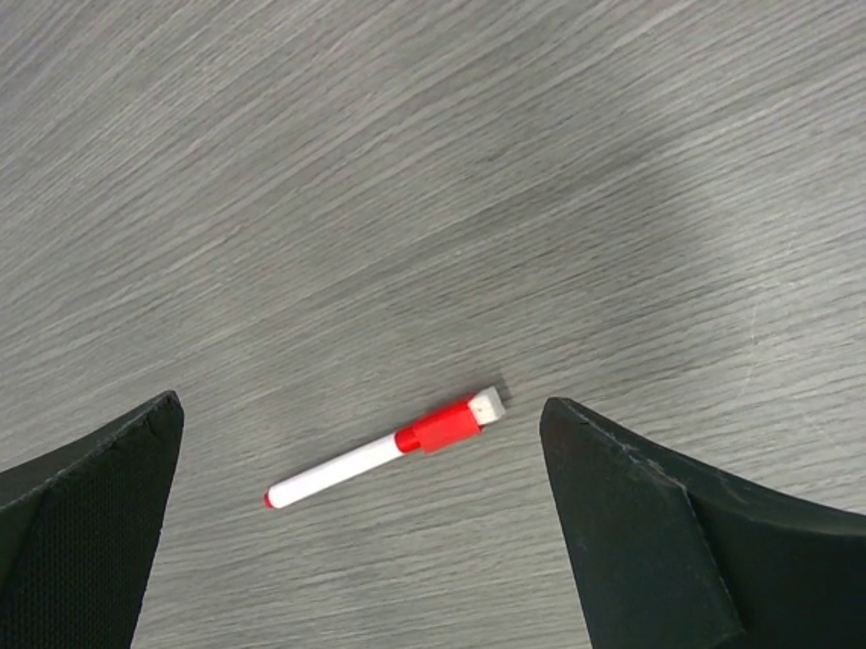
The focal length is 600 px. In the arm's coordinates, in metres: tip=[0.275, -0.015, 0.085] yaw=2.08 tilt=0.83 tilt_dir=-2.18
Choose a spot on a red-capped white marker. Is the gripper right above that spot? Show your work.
Red-capped white marker: at (465, 417)
Going straight down, the gripper lands at: (455, 356)
Offset right in the image ≈ 0.008 m
Offset up in the image ≈ -0.018 m
Image right, in the arm's axes = (cos(yaw), sin(yaw)) = (cos(2.08), sin(2.08)) = (-0.487, 0.873)
Image up, in the arm's axes = (-sin(yaw), cos(yaw)) = (-0.873, -0.487)
Move = offset right × image right + offset up × image up = 0.008 × (-0.487, 0.873) + (-0.018) × (-0.873, -0.487) = (0.012, 0.016) m
Goal = tip + move = (0.275, -0.015) + (0.012, 0.016) = (0.287, 0.001) m
Distance to move = √(0.012² + 0.016²) = 0.02000 m
Lined up (within 0.02 m)? 0.02000 ≥ 0.02, so no
